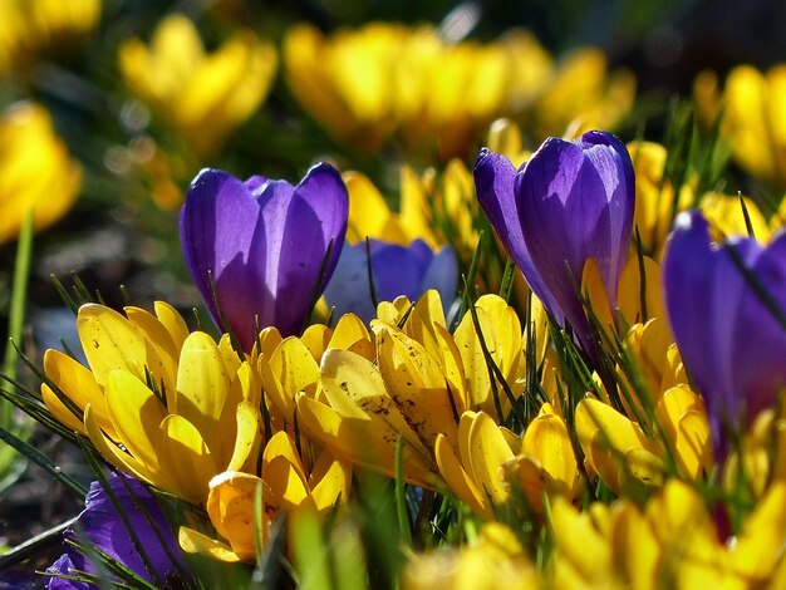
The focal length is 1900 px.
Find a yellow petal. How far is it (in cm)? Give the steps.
Pixel: (363, 442)
Edges: (298, 408), (438, 481)
Apparent size = sqrt((438 - 298)^2 + (481 - 408)^2) = 158 px
True size ≈ 3.2 cm
Distance from the camera = focal length * true size / apparent size = 1900 * 3.2 / 158 = 38.5 cm
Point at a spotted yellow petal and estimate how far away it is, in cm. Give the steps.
Pixel: (416, 386)
Edges: (382, 324), (451, 443)
Apparent size = sqrt((451 - 382)^2 + (443 - 324)^2) = 138 px
True size ≈ 2.8 cm
Distance from the camera = focal length * true size / apparent size = 1900 * 2.8 / 138 = 38.6 cm
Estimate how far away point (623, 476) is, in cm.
36.1
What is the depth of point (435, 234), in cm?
54.3
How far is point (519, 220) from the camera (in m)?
0.40
